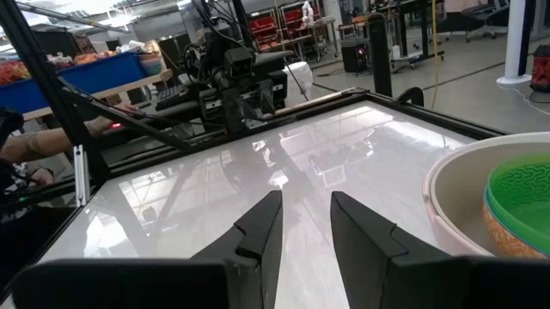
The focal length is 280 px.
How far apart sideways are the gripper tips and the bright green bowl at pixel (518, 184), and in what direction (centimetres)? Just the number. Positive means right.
20.3
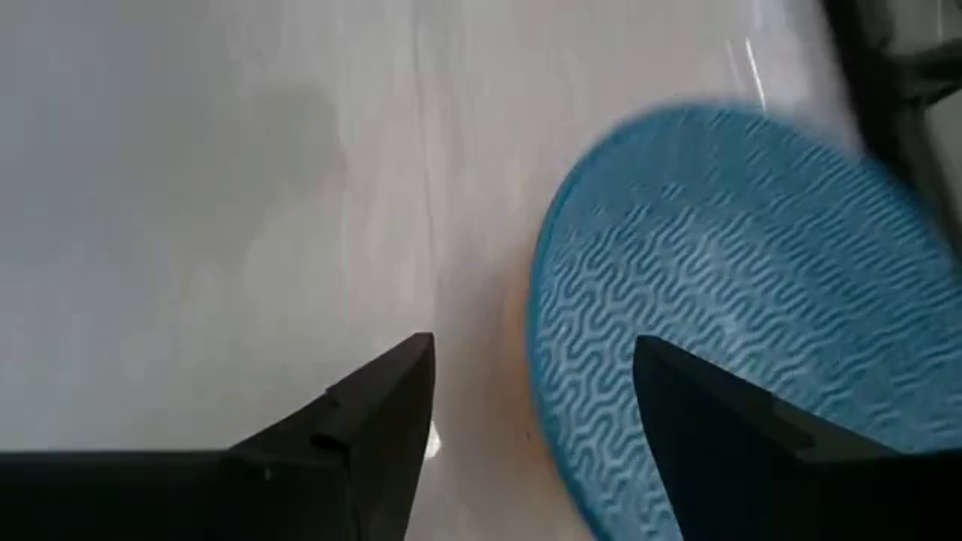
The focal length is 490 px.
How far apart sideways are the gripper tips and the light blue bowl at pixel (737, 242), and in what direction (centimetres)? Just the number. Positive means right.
8.2
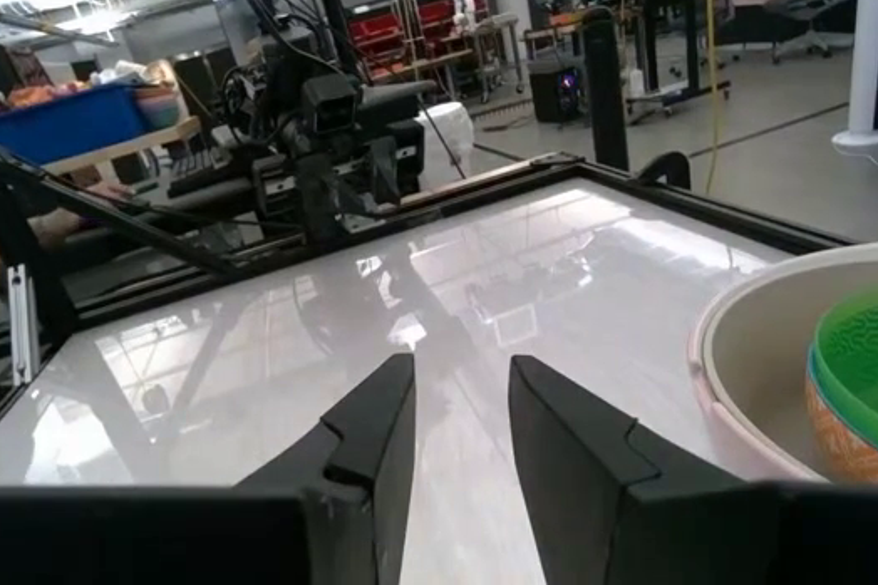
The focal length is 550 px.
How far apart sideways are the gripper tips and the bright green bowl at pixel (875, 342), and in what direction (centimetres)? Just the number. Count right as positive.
20.3
